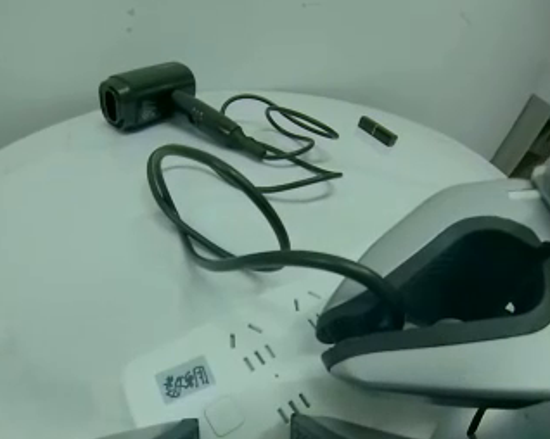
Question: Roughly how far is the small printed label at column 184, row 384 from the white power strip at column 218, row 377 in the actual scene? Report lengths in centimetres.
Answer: 1.7 cm

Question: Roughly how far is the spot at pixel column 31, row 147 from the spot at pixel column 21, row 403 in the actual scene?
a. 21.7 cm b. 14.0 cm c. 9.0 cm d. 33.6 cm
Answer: d. 33.6 cm

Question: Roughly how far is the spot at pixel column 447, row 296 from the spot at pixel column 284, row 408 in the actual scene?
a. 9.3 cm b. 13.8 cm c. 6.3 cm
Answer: a. 9.3 cm

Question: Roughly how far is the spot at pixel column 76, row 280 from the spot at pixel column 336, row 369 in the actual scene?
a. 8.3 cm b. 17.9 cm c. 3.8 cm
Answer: b. 17.9 cm

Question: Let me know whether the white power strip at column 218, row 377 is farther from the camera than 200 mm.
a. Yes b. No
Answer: b. No

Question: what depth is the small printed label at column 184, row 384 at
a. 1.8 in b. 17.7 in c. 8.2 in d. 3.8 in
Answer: d. 3.8 in

